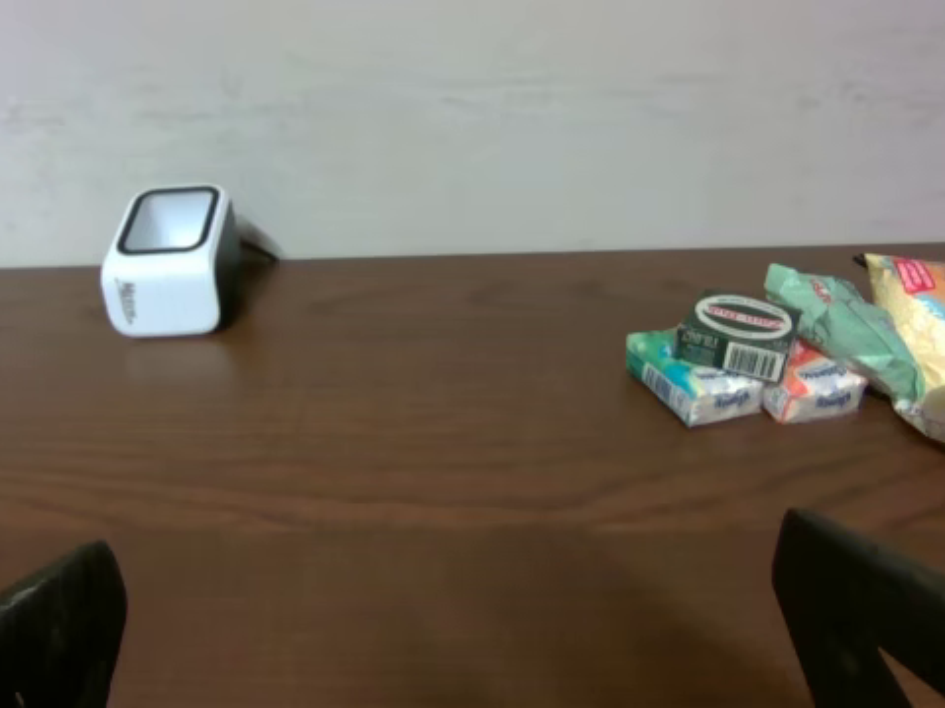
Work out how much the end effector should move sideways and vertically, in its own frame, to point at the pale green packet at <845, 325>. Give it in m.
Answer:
right by 0.256 and down by 0.078
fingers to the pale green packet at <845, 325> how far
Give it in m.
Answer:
0.399
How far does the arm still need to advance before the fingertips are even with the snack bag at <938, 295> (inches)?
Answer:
12.1
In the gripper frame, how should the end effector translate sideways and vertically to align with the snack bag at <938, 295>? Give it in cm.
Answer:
right by 31.8 and down by 6.3
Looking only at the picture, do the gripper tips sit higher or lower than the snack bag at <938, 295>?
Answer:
lower
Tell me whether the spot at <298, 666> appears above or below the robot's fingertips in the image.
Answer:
below
